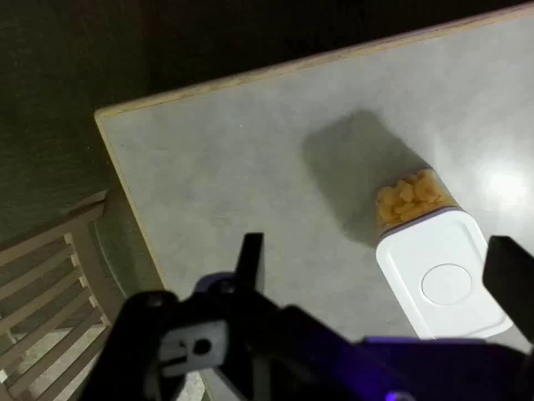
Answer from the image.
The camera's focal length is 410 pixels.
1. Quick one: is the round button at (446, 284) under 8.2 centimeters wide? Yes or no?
yes
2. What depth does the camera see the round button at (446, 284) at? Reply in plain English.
Roughly 43.1 centimeters.
